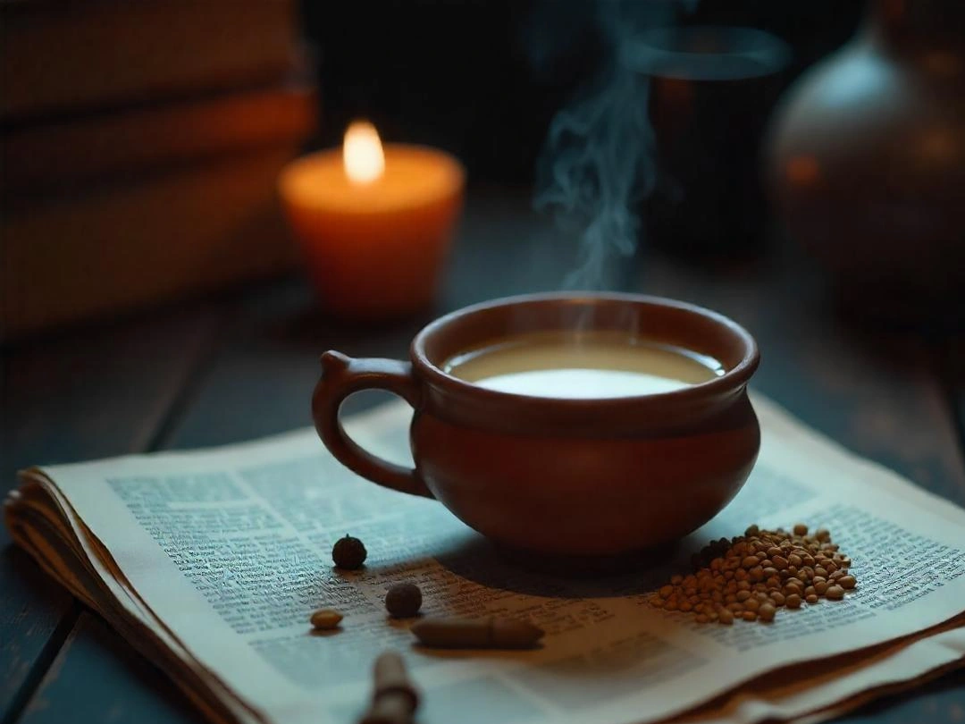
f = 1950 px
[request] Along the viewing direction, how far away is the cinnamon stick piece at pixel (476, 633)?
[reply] 0.494 m
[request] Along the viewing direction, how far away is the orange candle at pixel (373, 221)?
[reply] 0.763 m
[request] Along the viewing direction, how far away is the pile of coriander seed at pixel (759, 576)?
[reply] 0.527 m
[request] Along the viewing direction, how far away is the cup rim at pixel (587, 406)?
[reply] 0.501 m
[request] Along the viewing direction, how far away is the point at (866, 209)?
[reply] 0.730 m
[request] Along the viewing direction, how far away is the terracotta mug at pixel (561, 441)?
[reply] 0.506 m
